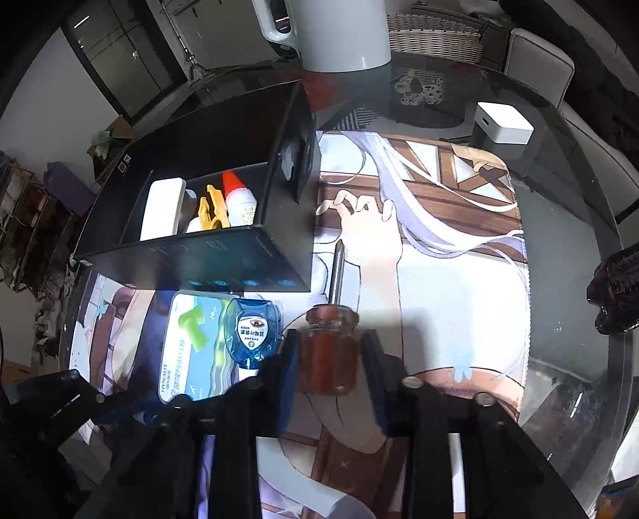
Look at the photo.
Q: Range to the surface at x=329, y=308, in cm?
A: About 11.8 cm.
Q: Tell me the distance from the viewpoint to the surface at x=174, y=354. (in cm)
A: I'd say 12.5 cm.
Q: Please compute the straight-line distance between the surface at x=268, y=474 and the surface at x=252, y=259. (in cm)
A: My estimate is 12.7 cm.
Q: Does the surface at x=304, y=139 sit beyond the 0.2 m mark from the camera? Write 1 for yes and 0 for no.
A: 0
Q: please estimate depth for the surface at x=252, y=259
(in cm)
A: 10.6 cm or so.
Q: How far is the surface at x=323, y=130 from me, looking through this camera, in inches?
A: It's about 8.1 in away.
